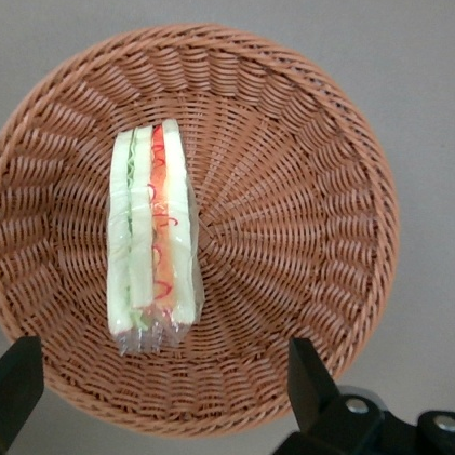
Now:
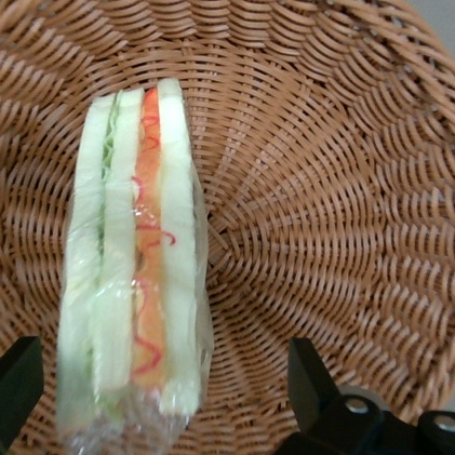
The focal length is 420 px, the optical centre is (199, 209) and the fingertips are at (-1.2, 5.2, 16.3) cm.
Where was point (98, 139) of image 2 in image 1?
[123, 161]
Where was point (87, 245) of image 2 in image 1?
[121, 227]
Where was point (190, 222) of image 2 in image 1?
[187, 211]
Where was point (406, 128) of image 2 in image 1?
[331, 149]
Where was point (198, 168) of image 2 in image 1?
[191, 179]
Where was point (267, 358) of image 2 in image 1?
[245, 320]
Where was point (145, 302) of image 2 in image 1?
[160, 258]
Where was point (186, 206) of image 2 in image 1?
[184, 202]
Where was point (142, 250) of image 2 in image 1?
[156, 229]
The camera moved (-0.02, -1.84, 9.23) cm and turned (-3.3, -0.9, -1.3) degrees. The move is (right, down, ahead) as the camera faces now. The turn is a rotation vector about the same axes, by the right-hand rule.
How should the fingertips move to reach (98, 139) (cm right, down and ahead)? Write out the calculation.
Match in image 1: (123, 161)
Lens distortion: small
With the camera's turn undone = (123, 161) rotated by (3.3, 0.9, 1.3) degrees = (131, 135)
Parallax in x = 131 - 98 = 33 px
Pixels from centre = 131 - 199 = -68 px
Depth = (focal length * move right - pixels from centre * move ahead) / parallax = (420 * (-0.02) - (-68) * 9.23) / 33 = (-8.4 - (-627.64)) / 33 = 619.24 / 33 = 18.8 cm
Right of the camera = (x - centre x) * depth / focal length = (98 - 199) * 18.8 / 420 = -4.5 cm
Down from the camera = (y - centre y) * depth / focal length = (139 - 209) * 18.8 / 420 = -3.1 cm
Offset = (right, down, depth) - fingertips = (-4.5, -3.1, 18.8) - (-1.2, 5.2, 16.3) = (-3.3, -8.3, 2.5) cm
Would the fingertips close on that exact spot? no
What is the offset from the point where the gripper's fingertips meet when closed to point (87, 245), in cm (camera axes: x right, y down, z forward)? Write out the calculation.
Match in image 1: (121, 227)
Lens distortion: small
With the camera's turn undone = (121, 227) rotated by (3.3, 0.9, 1.3) degrees = (128, 201)
Parallax in y = 201 - 245 = -44 px
Pixels from centre = 201 - 209 = -8 px
Depth = (focal length * move down - pixels from centre * move ahead) / parallax = (420 * (-1.84) - (-8) * 9.23) / (-44) = (-772.8 - (-73.84)) / (-44) = -698.96 / (-44) = 15.9 cm
Right of the camera = (x - centre x) * depth / focal length = (87 - 199) * 15.9 / 420 = -4.2 cm
Down from the camera = (y - centre y) * depth / focal length = (245 - 209) * 15.9 / 420 = 1.4 cm
Offset = (right, down, depth) - fingertips = (-4.2, 1.4, 15.9) - (-1.2, 5.2, 16.3) = (-3.0, -3.8, -0.4) cm
Would the fingertips close on that exact spot? no
